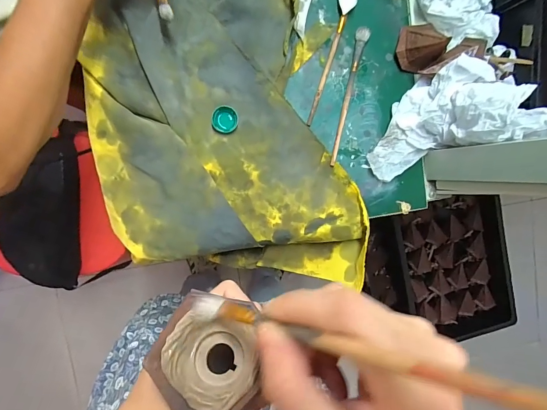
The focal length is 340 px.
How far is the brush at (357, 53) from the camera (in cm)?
44.8
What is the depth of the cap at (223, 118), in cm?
42.6
